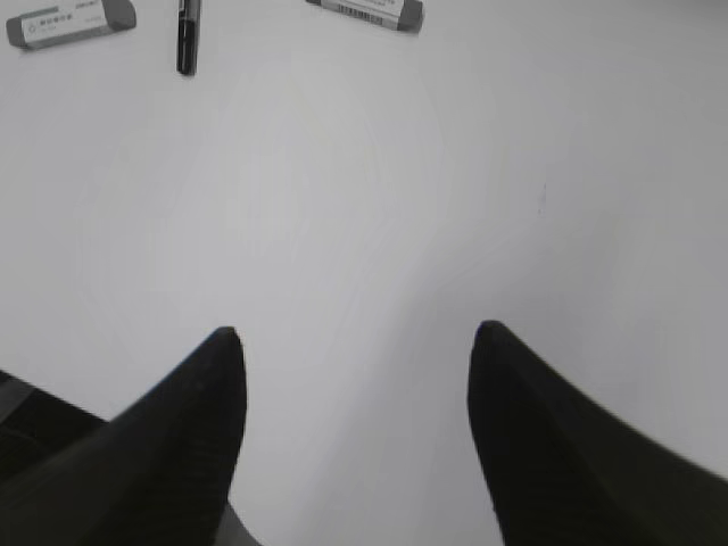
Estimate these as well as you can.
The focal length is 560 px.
Which one, up or down in the camera frame, makes the tool point straight at the pen seen at (x=183, y=63)?
Up, in the image.
Which one, up or down in the camera frame, makes the tool point straight at the grey-and-white eraser seen at (x=69, y=22)?
Up, in the image.
If the hand keeps moving straight where it points, how far until the fingertips are level with the pen seen at (x=183, y=63)? (Unit: centimeters)
Approx. 22.2cm.
How much left-right adjustment before the fingers are lined up with the pen seen at (x=183, y=63)? (Unit: centimeters)
9.2cm to the left, approximately.
Measure the sideways offset of the grey-and-white eraser seen at (x=69, y=22) from the jaws. (Unit: centimeters)
14.9cm to the left, approximately.
How far does the hand need to go straight ahead to be even with the grey-and-white eraser seen at (x=69, y=22)? (Unit: centimeters)
22.5cm along the approach axis.
